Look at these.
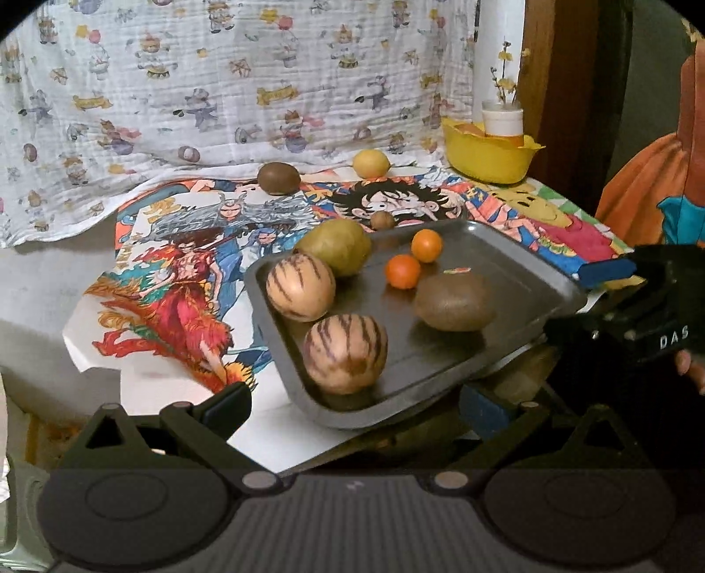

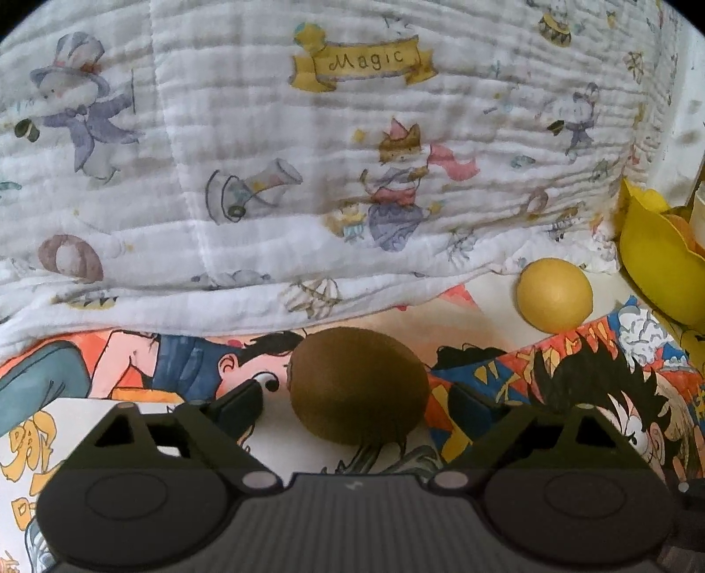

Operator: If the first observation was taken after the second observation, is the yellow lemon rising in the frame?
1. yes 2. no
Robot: 1.
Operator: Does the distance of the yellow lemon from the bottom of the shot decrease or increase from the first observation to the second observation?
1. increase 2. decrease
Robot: 2.
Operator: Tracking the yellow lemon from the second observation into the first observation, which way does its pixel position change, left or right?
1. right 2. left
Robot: 2.
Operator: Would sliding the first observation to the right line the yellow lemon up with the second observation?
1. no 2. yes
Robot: 2.
